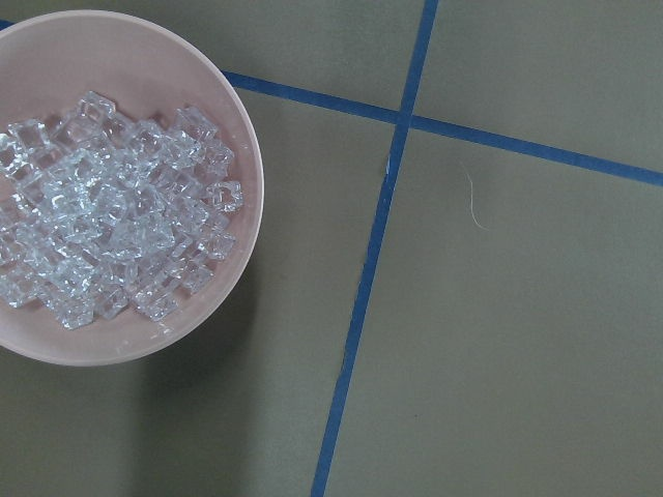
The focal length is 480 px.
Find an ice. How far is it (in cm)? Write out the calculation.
Pixel: (116, 222)
Opposite edges: (121, 114), (121, 311)
Size in the image = 311 − 114 = 197 px
Actual size ≈ 13.8 cm
Depth = focal length × actual size ÷ size in the image = 480 × 13.8 ÷ 197 = 33.6 cm
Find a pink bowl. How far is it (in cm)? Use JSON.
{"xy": [58, 56], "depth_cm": 29.7}
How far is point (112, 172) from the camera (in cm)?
31.7
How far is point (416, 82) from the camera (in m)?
0.369
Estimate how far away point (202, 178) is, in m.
0.332
